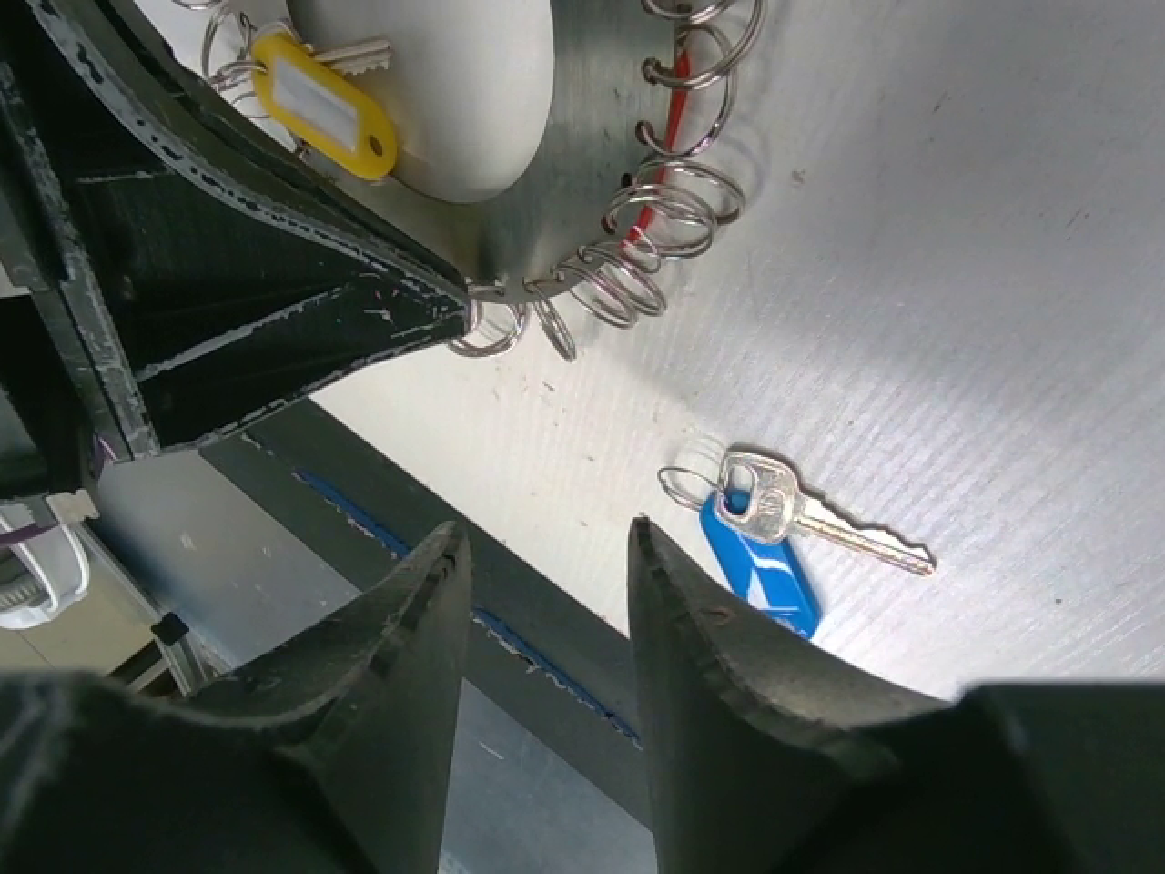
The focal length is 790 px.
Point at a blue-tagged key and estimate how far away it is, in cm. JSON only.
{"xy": [770, 583], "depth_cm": 20.9}
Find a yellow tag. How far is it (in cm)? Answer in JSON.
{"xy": [310, 99], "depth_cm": 20.5}
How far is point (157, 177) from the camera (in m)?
0.137
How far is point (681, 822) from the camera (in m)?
0.086
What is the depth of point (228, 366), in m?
0.172
